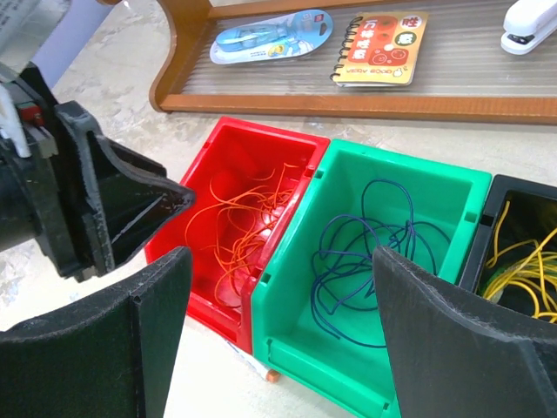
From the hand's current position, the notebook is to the right.
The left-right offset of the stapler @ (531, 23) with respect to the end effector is 213 millimetres to the right.
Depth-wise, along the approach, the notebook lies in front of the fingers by 286 millimetres.
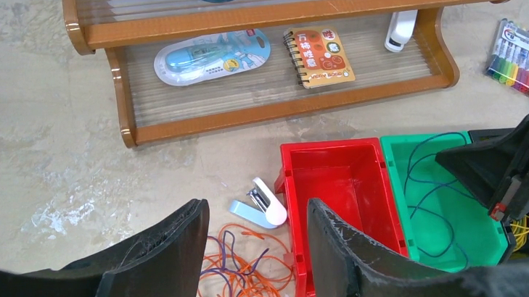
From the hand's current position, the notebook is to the right.
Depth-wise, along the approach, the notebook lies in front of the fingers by 353 millimetres.
